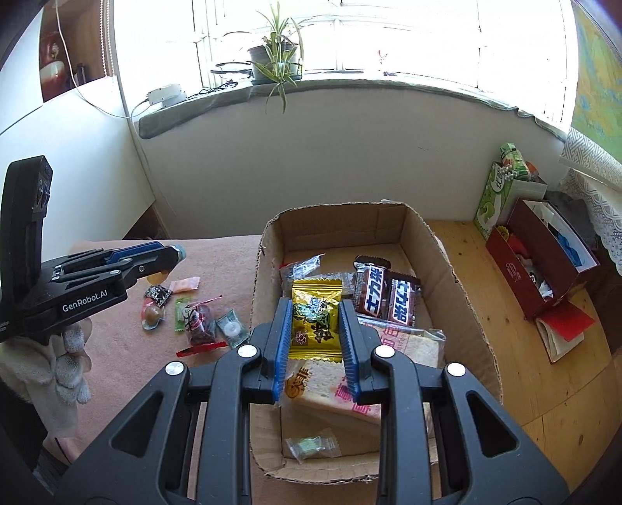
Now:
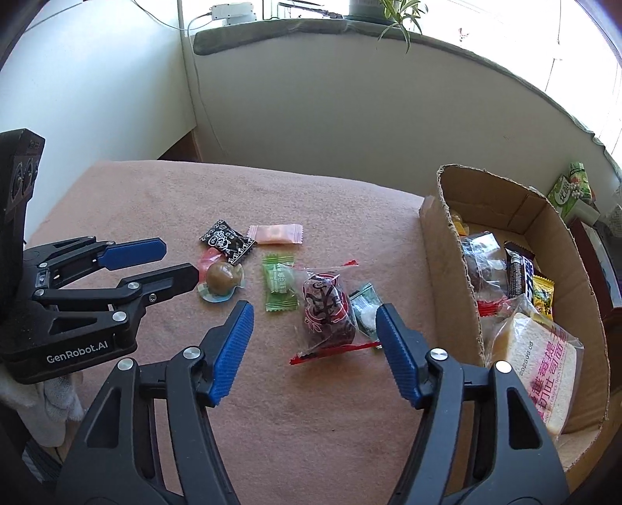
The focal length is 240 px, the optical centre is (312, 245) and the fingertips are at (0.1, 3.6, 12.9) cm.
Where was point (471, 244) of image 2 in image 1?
[294, 269]
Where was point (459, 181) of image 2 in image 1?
[298, 221]
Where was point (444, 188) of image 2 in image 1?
[285, 230]
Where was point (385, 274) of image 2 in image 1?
[246, 301]
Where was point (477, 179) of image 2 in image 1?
[315, 213]
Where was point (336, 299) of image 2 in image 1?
[194, 317]
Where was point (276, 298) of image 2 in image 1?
[180, 324]
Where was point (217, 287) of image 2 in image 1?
[150, 320]
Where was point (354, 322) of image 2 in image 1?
[210, 330]
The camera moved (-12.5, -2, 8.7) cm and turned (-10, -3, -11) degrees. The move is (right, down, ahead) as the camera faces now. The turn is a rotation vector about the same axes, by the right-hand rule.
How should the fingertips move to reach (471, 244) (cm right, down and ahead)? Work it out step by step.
Same point in image 1: (294, 269)
Lens distortion: too large to triangulate
Depth ≈ 15.3 cm
Right of the camera ≈ 12.0 cm
Down from the camera ≈ 0.0 cm
Offset = (right, down, depth) − fingertips = (12.0, 0.0, 15.3) − (0.1, 3.6, 12.9) = (11.9, -3.6, 2.4) cm
Between the fingers? no
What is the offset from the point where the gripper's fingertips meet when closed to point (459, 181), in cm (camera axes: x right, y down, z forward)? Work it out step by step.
Same point in image 1: (298, 221)
Lens distortion: too large to triangulate
Depth ≈ 18.6 cm
Right of the camera ≈ 13.6 cm
Down from the camera ≈ -5.9 cm
Offset = (right, down, depth) − fingertips = (13.6, -5.9, 18.6) − (0.1, 3.6, 12.9) = (13.5, -9.5, 5.7) cm
Between the fingers? no
